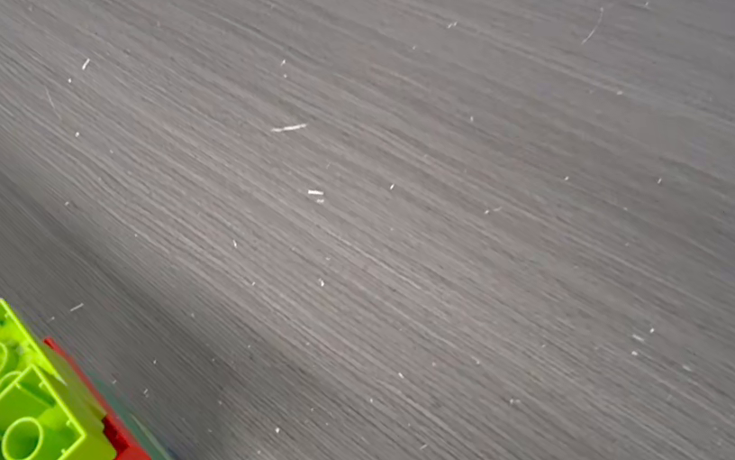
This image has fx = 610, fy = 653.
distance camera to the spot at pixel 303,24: 46.5 cm
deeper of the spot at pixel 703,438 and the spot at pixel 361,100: The spot at pixel 361,100
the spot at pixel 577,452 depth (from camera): 28.0 cm
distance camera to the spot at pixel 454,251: 34.7 cm
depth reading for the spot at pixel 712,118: 37.6 cm
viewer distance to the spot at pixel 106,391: 32.0 cm
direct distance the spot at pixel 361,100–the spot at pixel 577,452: 24.1 cm
